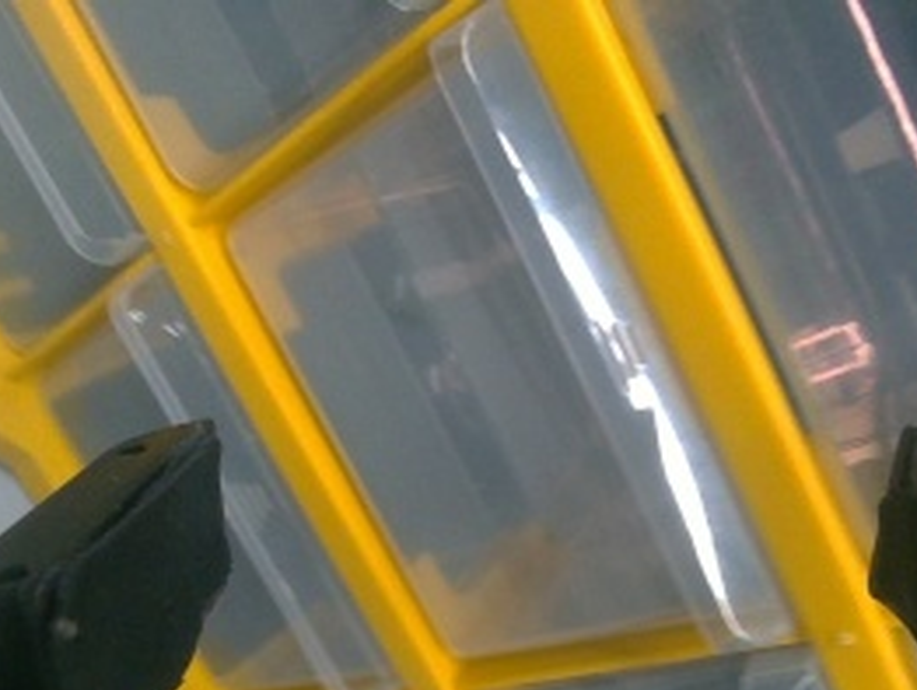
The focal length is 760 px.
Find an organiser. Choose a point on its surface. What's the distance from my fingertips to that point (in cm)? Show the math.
Where the fingertips would meet: at (531, 464), depth ≈ 11.2 cm
Organiser: at (432, 271), depth ≈ 14.4 cm
Forward = object depth - fingertip depth = 14.4 - 11.2 = 3.2 cm
Right of the fingertips ≈ -1.6 cm
Down from the fingertips ≈ -3.5 cm
Straight-line distance = √(forward² + right² + down²) = √(3.2² + (-1.6)² + (-3.5)²) = 5.0 cm
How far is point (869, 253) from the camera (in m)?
0.12
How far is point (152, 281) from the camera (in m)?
0.17
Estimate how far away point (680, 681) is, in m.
0.15
